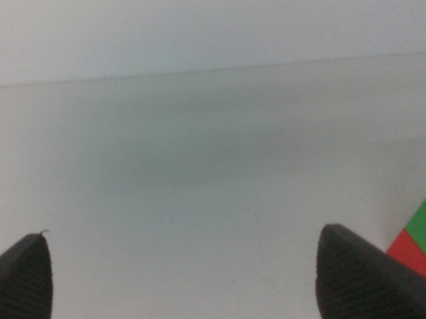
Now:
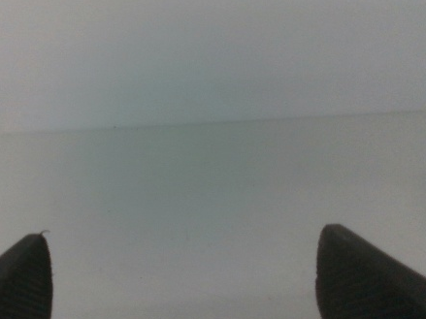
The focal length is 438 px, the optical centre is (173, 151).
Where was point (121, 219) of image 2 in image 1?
[118, 197]
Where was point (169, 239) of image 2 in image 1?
[158, 220]
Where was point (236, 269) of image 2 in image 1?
[211, 250]
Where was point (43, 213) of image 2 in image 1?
[50, 191]
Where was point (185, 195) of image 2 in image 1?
[172, 169]
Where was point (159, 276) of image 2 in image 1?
[151, 258]
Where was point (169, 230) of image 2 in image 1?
[158, 210]
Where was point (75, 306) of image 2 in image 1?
[87, 288]
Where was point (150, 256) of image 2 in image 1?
[143, 238]
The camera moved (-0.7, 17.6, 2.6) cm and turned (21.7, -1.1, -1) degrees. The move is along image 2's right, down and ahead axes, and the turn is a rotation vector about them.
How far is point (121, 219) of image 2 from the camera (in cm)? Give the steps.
Match in image 1: (118, 197)
Lens distortion: small
Without the rotation = (118, 197) rotated by (-21.7, 1.1, 1) degrees = (118, 379)
Parallax in y = 379 - 219 = 160 px
Pixels from centre = 379 - 151 = 228 px
Depth = (focal length * move down - pixels from centre * move ahead) / parallax = (438 * 17.6 - 228 * 2.6) / 160 = (7708.8 - 592.8) / 160 = 7116 / 160 = 44.5 cm
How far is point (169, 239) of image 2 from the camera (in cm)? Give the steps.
Match in image 1: (158, 220)
Lens distortion: small
Without the rotation = (158, 220) rotated by (-21.7, 1.1, 1) degrees = (162, 410)
Parallax in y = 410 - 239 = 171 px
Pixels from centre = 410 - 151 = 259 px
Depth = (focal length * move down - pixels from centre * move ahead) / parallax = (438 * 17.6 - 259 * 2.6) / 171 = (7708.8 - 673.4) / 171 = 7035.4 / 171 = 41.1 cm
